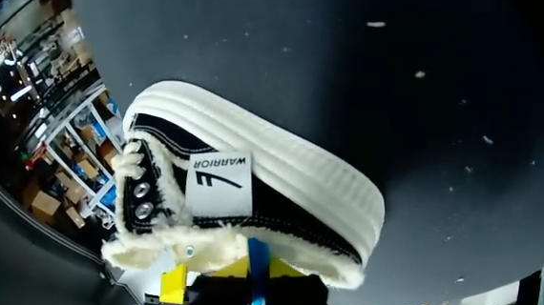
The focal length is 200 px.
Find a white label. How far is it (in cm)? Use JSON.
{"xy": [218, 185], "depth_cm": 10.0}
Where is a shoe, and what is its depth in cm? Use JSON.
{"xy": [317, 213], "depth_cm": 9.0}
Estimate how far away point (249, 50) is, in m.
0.085
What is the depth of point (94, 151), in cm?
206.7
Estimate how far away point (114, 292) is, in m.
2.891
